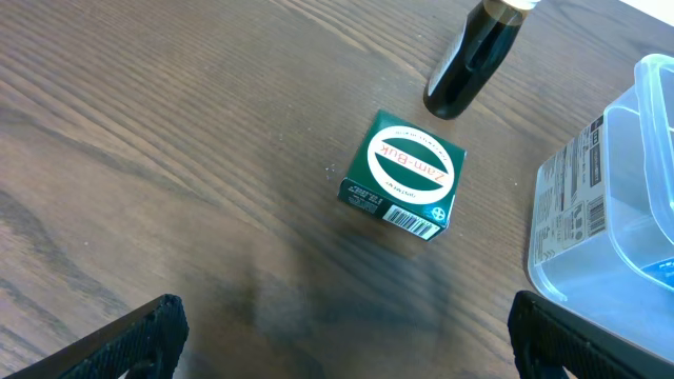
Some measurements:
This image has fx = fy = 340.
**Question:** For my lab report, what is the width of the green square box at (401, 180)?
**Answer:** 2.5 in

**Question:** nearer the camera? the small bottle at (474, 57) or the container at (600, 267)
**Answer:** the container

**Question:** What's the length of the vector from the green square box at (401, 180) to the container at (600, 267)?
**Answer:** 4.2 in

